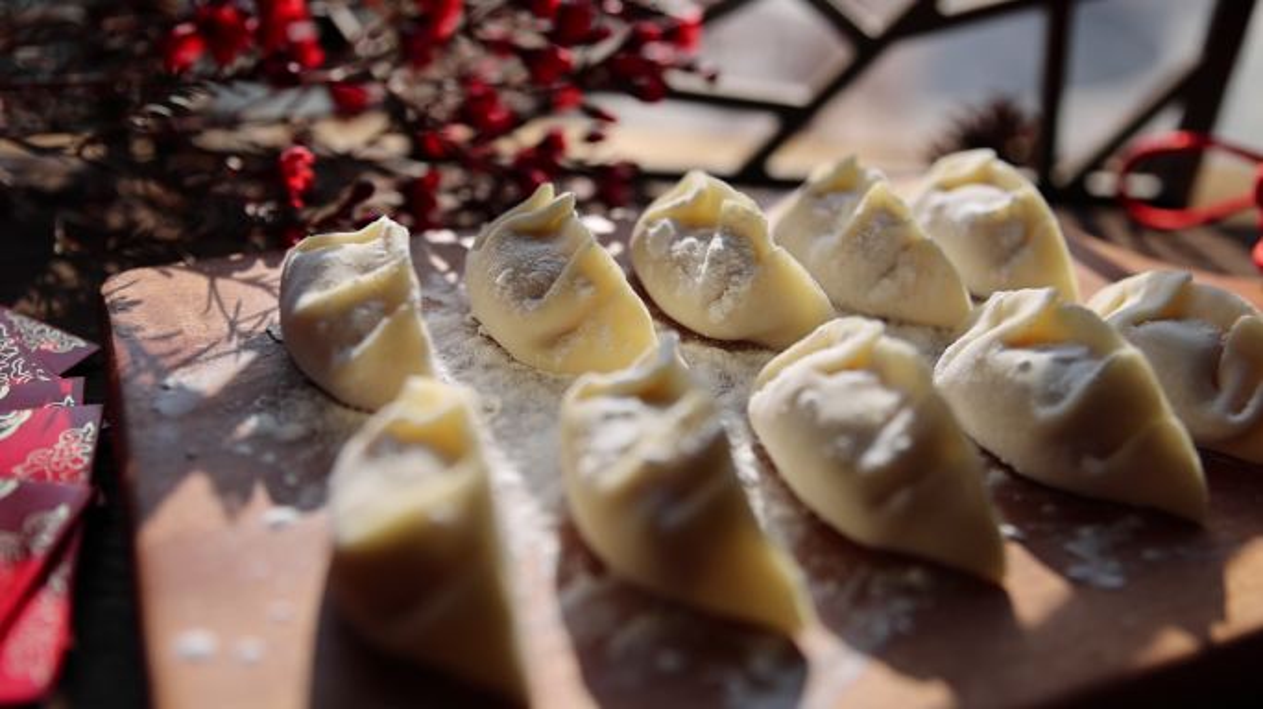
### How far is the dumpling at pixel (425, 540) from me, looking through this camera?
Roughly 0.365 m.

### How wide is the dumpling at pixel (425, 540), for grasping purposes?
Roughly 0.036 m.

